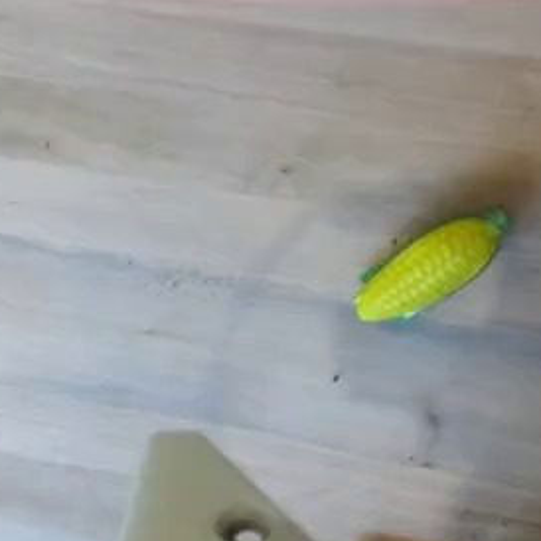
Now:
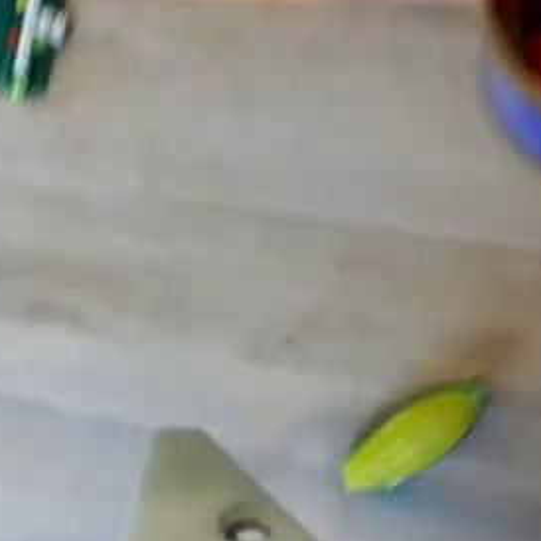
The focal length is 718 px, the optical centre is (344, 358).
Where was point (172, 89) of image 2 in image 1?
out of view
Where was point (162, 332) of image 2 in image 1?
[148, 156]
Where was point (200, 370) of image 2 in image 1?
[192, 199]
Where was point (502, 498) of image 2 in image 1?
[519, 333]
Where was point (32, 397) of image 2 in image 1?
[16, 232]
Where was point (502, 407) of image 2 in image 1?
[527, 233]
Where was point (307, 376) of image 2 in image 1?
[309, 203]
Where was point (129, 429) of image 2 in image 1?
[122, 265]
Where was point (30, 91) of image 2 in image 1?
out of view
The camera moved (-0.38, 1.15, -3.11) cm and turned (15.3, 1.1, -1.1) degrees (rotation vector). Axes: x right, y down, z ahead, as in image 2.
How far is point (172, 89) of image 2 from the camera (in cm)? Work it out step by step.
In image 1: out of view, so can't triangulate
Estimated depth ≈ 49.5 cm
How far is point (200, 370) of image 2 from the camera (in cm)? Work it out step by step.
In image 1: (192, 199)
Lens distortion: small
Corrected for the turn = (192, 199) rotated by (-15.3, -1.1, 1.1) degrees = (182, 390)
Parallax in y = 390 − 370 = 20 px
Pixels from centre = 390 − 358 = 32 px
Depth = (focal length × move down − pixels from centre × move ahead) ÷ parallax = (718 × 1.15 − 32 × (-3.11)) ÷ 20 = (825.7 − (-99.52)) ÷ 20 = 925.22 ÷ 20 = 46.3 cm
